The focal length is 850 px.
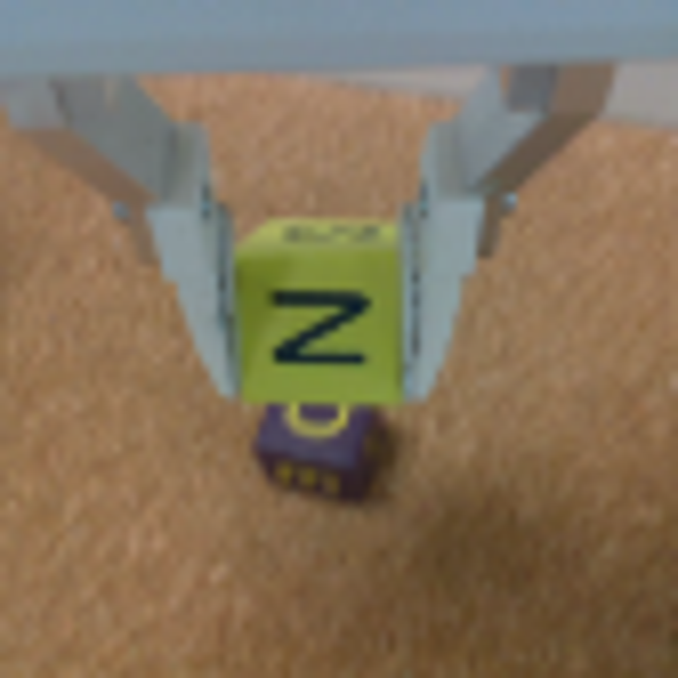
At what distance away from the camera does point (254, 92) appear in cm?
42.6

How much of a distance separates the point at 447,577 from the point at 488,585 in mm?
13

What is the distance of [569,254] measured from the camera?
34.9 cm

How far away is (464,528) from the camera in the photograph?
28.8cm

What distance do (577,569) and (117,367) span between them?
18.9cm

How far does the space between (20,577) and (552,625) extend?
0.18 meters

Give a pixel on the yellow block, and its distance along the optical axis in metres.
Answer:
(318, 318), 0.196 metres

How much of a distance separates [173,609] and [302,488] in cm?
5.8

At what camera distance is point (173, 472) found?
31.1cm

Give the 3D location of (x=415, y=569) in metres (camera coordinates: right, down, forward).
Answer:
(0.023, 0.076, 0.282)

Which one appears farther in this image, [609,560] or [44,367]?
[44,367]

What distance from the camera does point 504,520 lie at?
0.944 ft

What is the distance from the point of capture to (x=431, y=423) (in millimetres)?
311

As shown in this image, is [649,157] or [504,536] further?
[649,157]

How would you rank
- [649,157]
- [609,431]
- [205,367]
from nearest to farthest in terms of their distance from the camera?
[609,431] < [205,367] < [649,157]

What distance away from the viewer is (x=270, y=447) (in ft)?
0.93

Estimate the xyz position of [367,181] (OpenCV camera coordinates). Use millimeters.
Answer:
(9, -72, 384)

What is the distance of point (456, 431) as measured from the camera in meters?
0.31
